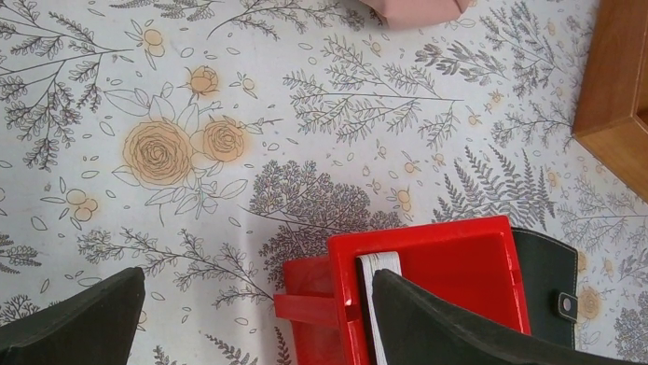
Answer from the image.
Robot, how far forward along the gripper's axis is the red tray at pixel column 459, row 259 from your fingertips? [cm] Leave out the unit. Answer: 5.6
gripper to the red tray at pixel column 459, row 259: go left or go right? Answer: right
